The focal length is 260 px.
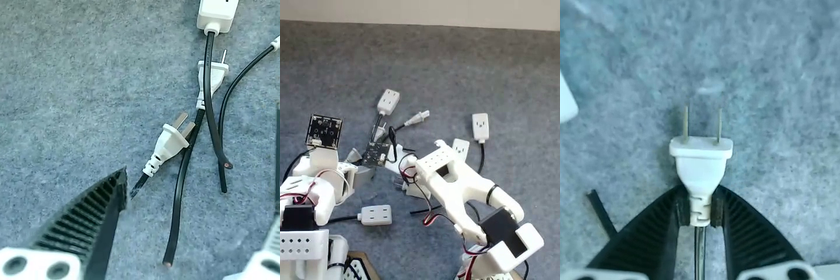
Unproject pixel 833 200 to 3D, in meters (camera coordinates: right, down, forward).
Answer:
(0.069, 0.031, 0.131)

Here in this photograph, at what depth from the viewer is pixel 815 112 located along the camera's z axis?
0.12 metres

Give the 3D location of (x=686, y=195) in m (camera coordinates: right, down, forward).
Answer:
(-0.006, 0.024, 0.117)

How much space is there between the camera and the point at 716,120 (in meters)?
0.12

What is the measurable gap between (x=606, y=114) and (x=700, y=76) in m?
0.04

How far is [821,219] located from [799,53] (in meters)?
0.09

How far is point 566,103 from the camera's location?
0.382 ft

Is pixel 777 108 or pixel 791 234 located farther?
pixel 791 234

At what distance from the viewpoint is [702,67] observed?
0.11 metres

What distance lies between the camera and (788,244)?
0.09 m

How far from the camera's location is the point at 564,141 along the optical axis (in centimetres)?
12.7

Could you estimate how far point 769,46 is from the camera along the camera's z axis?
0.11 metres

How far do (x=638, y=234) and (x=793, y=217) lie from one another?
0.269 ft

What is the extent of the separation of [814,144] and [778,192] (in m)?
0.03

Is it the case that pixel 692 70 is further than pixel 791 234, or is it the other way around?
pixel 791 234

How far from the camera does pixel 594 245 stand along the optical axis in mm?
148

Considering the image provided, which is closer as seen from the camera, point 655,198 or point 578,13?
point 578,13

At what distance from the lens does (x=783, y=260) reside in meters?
0.08

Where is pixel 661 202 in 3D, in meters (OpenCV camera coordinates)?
(-0.016, 0.026, 0.111)

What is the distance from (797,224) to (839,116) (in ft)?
0.20
